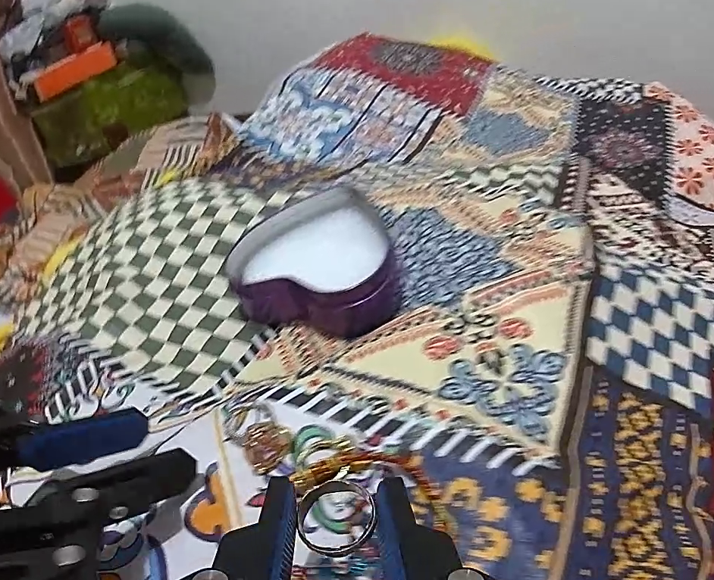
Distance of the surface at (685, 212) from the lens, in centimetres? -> The camera is 46.2 centimetres from the surface at (685, 212).
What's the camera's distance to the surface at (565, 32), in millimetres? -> I'd estimate 1106 millimetres.
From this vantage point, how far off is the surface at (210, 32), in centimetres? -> Somewhere near 149.2 centimetres.
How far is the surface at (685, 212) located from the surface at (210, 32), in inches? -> Somewhere around 63.8 inches.
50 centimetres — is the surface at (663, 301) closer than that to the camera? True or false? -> True
